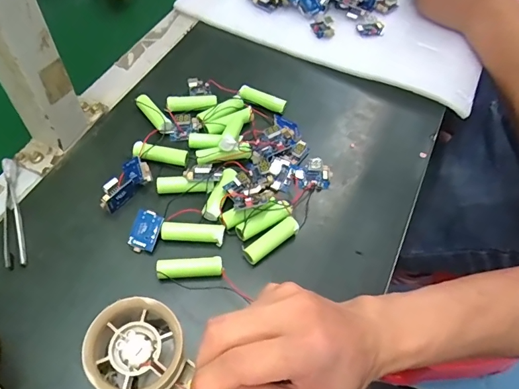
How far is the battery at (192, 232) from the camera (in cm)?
33.1
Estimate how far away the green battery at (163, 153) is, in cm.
37.2
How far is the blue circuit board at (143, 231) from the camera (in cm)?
32.6
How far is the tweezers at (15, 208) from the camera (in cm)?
33.7
